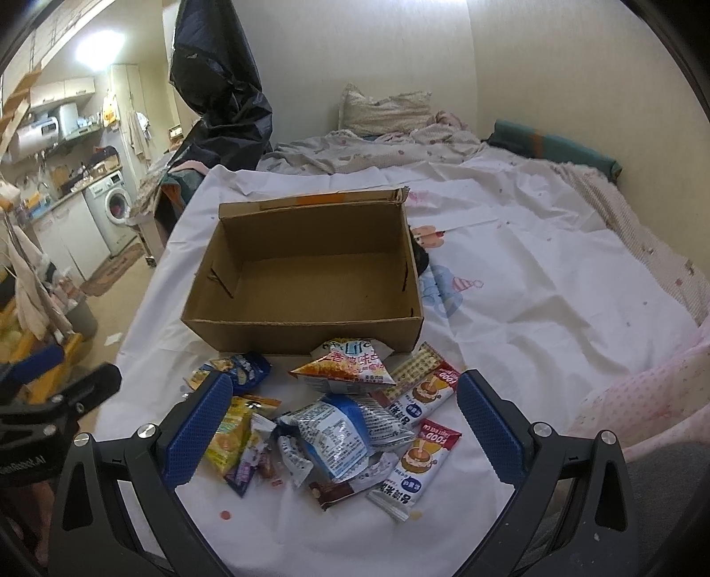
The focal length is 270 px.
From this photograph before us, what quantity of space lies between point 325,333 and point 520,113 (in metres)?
1.663

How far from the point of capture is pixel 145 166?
91.03 inches

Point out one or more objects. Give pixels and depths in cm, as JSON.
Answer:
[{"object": "open cardboard box", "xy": [306, 331], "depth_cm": 28.4}, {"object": "blue-and-silver packet", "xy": [342, 433], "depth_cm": 21.5}, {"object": "triangular orange pouch", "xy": [349, 366], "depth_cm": 24.7}, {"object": "white sheet", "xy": [533, 275], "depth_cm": 36.4}]

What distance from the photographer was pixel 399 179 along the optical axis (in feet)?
2.779

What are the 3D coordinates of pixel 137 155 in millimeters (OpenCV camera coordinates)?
(-2349, -1591, 2130)

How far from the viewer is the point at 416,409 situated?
25.7 cm

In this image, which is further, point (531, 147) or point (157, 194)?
point (531, 147)

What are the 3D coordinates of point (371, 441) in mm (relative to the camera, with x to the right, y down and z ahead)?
(26, 138, 230)

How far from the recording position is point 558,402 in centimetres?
22.0

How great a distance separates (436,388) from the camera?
270mm

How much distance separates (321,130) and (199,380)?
1694 millimetres

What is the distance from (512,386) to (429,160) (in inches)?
36.01

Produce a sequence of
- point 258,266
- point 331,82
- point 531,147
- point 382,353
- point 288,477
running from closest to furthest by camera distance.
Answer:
point 288,477 → point 382,353 → point 258,266 → point 531,147 → point 331,82

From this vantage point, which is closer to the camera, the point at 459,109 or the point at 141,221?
the point at 141,221

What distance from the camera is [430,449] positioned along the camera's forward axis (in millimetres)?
215

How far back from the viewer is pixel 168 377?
325 millimetres

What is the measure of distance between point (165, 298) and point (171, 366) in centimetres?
18.9

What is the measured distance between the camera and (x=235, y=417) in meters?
0.240
